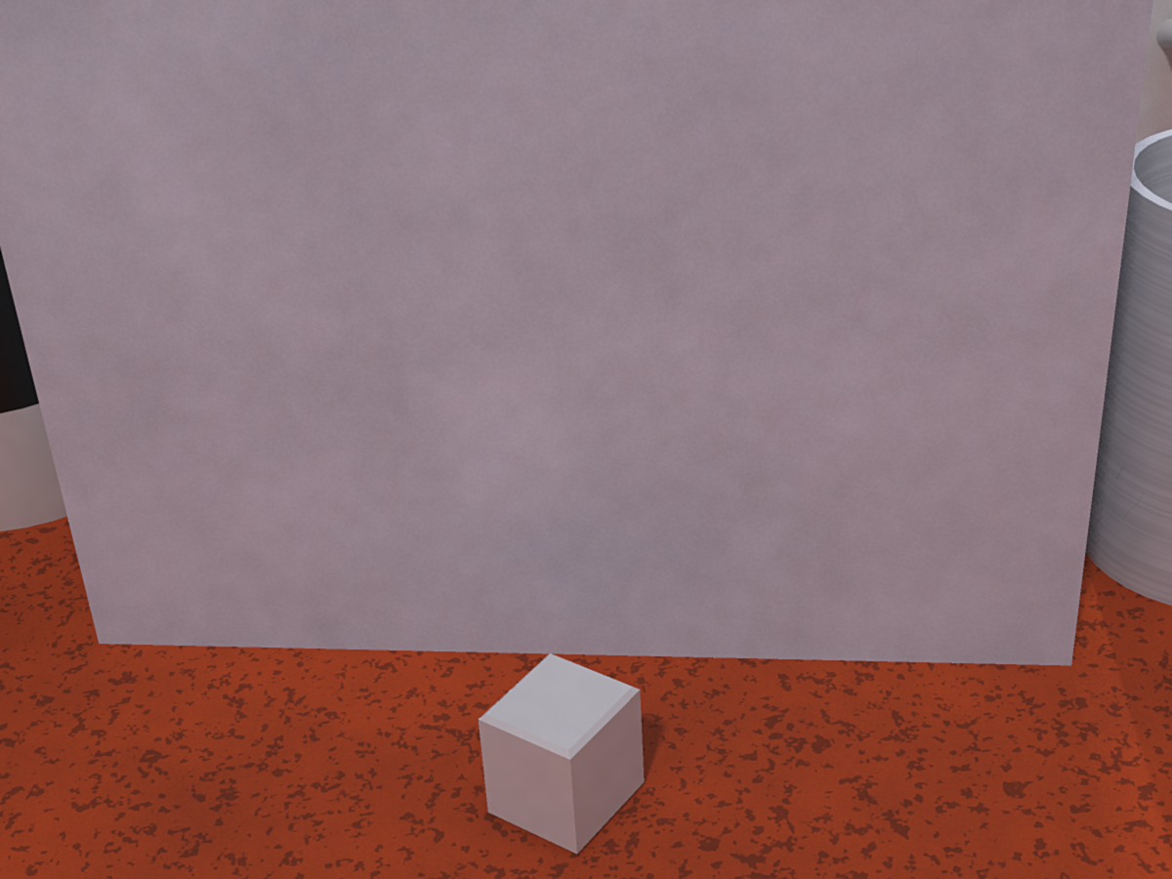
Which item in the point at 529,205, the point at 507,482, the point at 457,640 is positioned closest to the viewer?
the point at 529,205

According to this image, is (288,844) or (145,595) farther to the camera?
(145,595)

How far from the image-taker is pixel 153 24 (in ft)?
1.248

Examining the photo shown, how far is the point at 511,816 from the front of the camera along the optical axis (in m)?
0.406

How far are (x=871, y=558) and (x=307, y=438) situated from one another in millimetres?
144

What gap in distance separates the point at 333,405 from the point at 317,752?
8.7 cm

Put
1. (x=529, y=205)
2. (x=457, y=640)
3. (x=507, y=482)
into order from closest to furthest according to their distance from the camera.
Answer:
(x=529, y=205) < (x=507, y=482) < (x=457, y=640)

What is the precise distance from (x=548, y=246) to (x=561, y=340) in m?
0.024

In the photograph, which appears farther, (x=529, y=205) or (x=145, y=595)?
(x=145, y=595)

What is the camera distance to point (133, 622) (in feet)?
1.544

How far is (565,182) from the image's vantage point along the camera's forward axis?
1.280 feet

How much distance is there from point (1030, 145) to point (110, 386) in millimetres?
227

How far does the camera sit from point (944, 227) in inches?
15.24

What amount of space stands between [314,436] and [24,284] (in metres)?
0.078

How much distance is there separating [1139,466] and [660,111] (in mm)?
169

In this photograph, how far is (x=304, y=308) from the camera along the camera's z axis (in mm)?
414

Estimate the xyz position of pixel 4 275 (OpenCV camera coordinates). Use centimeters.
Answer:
(-16.3, -4.6, 48.8)

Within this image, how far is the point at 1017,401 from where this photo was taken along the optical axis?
1.340 feet

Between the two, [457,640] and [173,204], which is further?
[457,640]

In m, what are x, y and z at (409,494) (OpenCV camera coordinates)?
(-0.045, 0.014, 0.439)

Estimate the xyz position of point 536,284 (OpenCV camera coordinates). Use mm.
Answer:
(-11, -36, 405)

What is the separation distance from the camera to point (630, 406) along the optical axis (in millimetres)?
420

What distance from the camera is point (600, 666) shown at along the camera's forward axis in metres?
0.457
